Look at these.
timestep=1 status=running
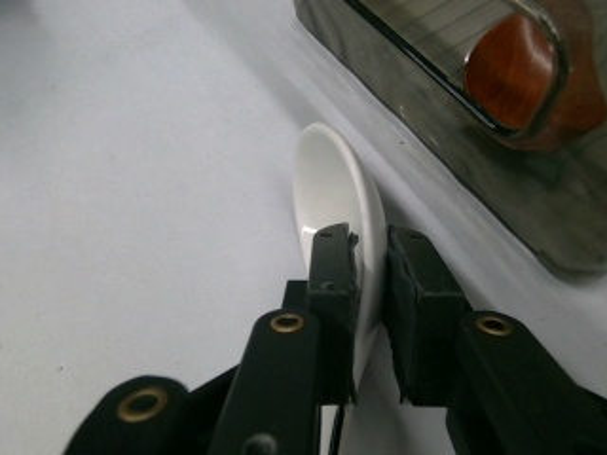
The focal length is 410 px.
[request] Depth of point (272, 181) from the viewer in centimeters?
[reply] 13.8 centimeters.
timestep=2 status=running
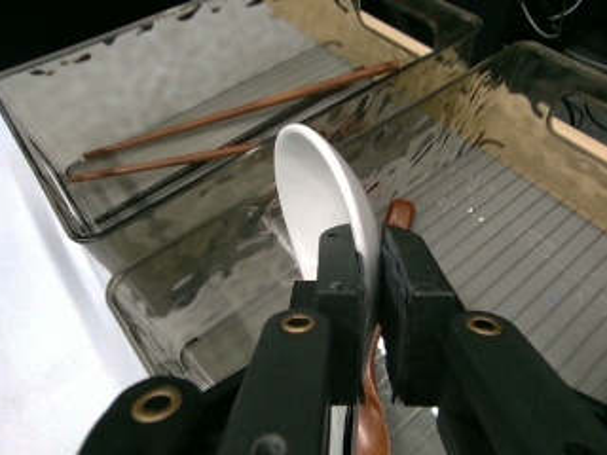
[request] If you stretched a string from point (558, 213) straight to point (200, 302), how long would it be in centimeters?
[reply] 22.0 centimeters.
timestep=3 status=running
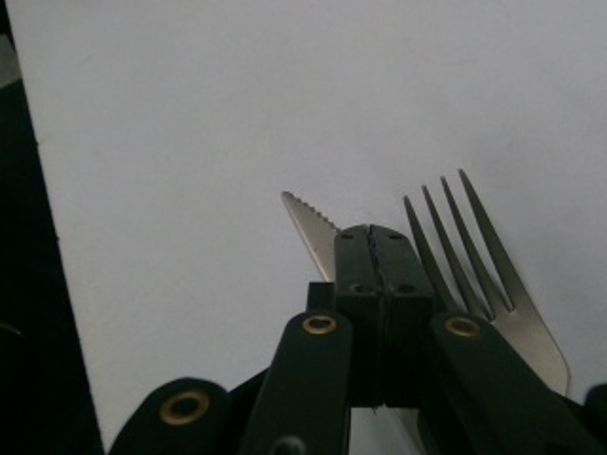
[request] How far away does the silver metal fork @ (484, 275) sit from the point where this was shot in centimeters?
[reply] 11.1 centimeters.
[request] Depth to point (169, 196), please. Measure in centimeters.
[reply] 15.0 centimeters.
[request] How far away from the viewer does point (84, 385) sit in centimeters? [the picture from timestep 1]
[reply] 11.8 centimeters.
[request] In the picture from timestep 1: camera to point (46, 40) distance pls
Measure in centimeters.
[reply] 18.9 centimeters.
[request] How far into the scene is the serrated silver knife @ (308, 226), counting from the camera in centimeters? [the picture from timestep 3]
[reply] 13.0 centimeters.
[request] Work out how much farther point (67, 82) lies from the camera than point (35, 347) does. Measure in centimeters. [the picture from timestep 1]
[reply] 5.0 centimeters.
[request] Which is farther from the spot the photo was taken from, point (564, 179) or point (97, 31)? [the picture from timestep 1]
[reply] Point (97, 31).
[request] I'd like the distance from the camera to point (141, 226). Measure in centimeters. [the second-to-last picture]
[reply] 18.0 centimeters.
